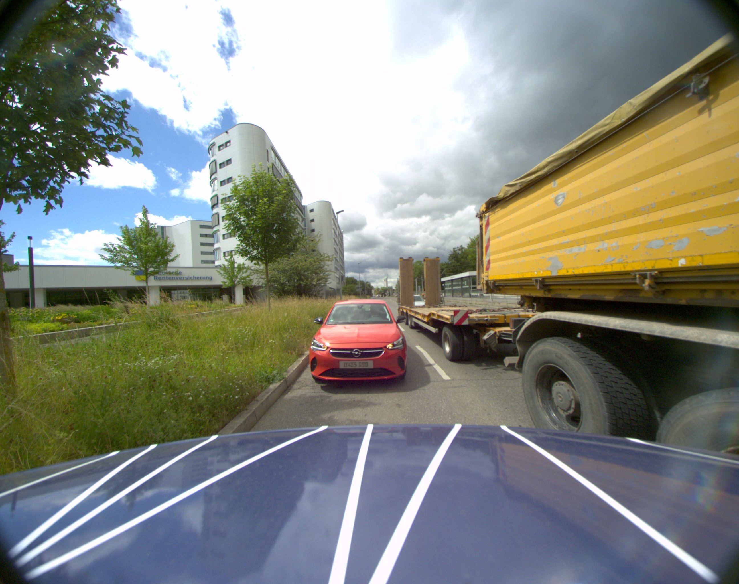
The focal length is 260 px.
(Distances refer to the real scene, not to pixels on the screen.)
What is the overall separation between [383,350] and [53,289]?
1867 inches

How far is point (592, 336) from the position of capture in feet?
6.96

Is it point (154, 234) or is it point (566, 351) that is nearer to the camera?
point (566, 351)

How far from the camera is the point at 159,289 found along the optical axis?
33.9 meters

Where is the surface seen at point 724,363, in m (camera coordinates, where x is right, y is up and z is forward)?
(1.83, -0.35, 1.35)

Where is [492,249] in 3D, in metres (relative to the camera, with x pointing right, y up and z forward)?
(1.51, 0.56, 3.23)

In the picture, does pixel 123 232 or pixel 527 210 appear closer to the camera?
pixel 527 210

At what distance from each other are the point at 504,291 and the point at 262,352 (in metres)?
5.14

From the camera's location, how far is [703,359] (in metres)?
1.42

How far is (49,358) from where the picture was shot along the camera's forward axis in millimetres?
5092

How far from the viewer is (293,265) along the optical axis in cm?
1876

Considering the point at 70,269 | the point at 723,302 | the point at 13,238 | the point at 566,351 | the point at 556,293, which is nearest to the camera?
the point at 723,302

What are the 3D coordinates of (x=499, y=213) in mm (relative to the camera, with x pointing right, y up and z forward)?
(1536, 970, 3092)

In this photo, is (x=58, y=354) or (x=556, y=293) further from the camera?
(x=58, y=354)

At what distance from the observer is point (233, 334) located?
6643mm

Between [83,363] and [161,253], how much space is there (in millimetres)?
14169

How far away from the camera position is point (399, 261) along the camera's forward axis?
1435cm

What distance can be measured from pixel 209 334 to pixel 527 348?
21.0 feet

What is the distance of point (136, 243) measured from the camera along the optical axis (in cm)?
1560

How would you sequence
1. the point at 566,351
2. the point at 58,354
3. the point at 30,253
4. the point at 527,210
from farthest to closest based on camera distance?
1. the point at 30,253
2. the point at 58,354
3. the point at 566,351
4. the point at 527,210

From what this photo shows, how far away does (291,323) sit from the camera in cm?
762

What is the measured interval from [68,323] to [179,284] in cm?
2551

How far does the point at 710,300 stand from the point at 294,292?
2209cm
